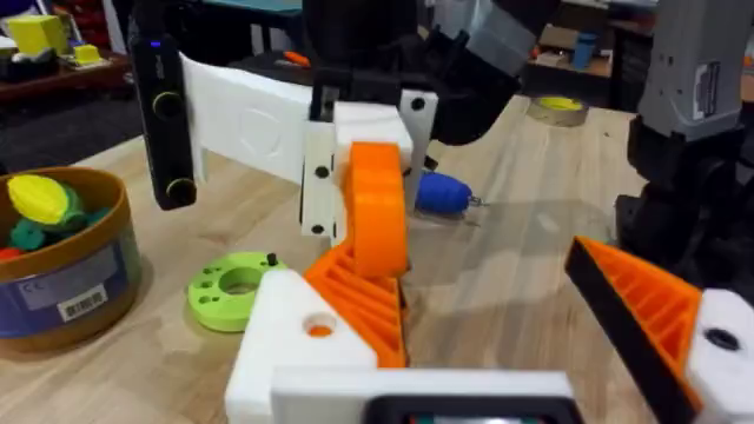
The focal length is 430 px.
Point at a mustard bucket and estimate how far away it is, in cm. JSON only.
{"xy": [59, 271], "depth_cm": 29.7}
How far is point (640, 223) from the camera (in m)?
0.431
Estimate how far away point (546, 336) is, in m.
0.367
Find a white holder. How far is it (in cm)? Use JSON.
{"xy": [292, 345], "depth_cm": 9.8}
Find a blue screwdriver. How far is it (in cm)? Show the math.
Pixel: (442, 192)
Opposite edges: (451, 177), (451, 213)
Size in pixels = 213 - 177 = 36 px
Physical size ≈ 4.3 cm
Depth = focal length * physical size / size in pixels = 430 * 4.3 / 36 = 51.4 cm
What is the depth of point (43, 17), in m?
1.339
